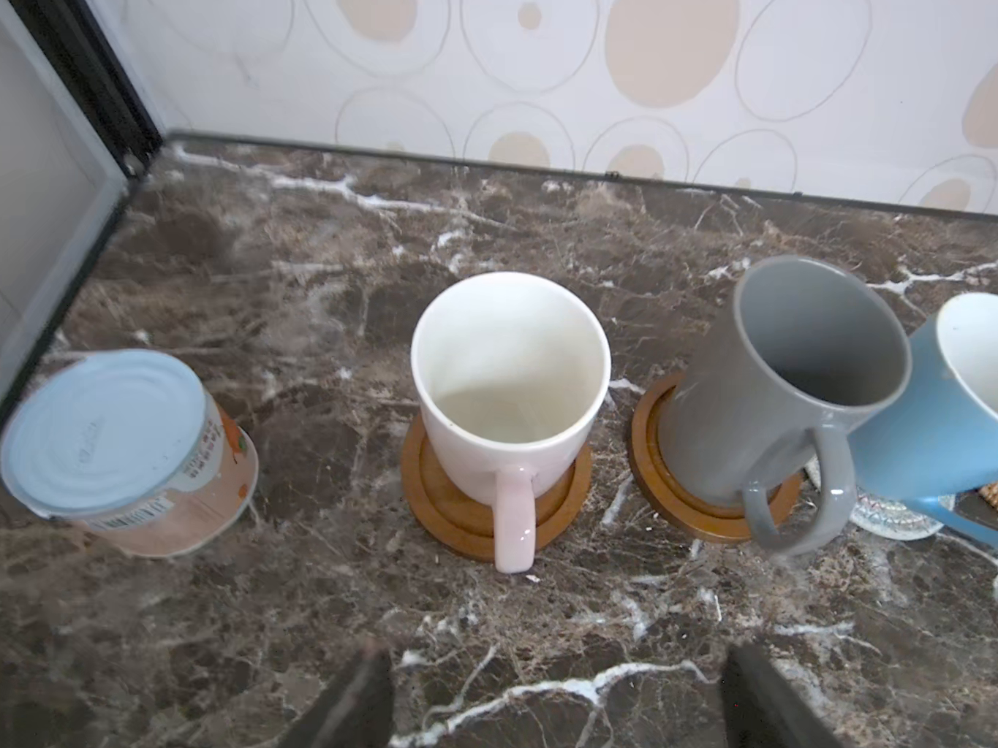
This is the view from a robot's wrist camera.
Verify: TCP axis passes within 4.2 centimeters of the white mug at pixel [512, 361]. yes
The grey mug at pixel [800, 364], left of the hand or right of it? right
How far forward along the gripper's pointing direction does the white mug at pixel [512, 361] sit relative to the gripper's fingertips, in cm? 17.0
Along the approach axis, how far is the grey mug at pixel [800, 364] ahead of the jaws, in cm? 18.6
